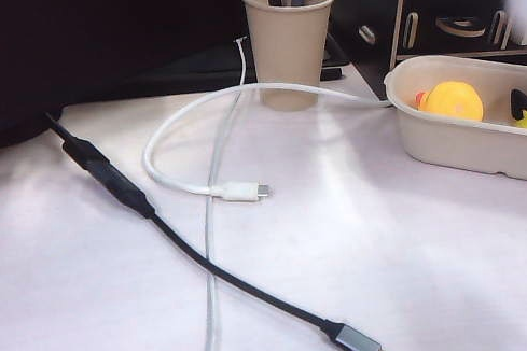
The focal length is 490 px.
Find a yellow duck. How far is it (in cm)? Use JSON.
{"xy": [455, 101], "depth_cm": 37.6}
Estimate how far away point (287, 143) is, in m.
0.392
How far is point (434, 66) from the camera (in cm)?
41.1
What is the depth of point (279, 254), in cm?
29.3
